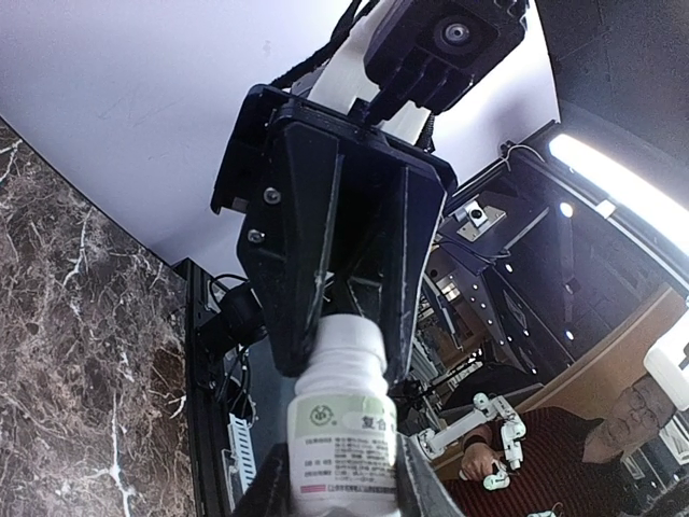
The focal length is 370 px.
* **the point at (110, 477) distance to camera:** 28.5 centimeters
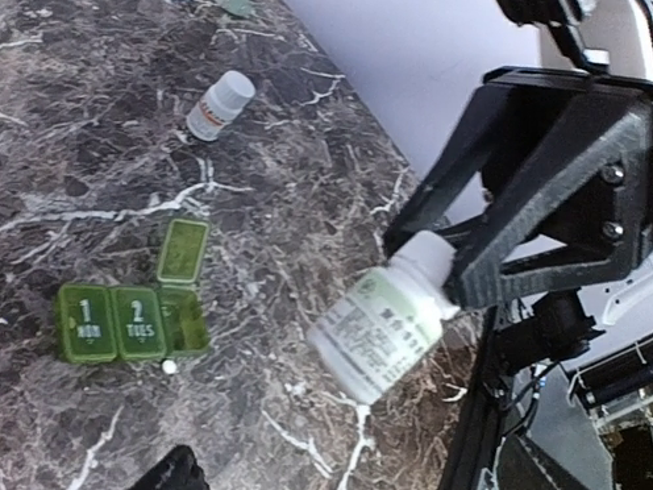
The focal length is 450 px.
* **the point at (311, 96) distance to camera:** 55.3 centimeters
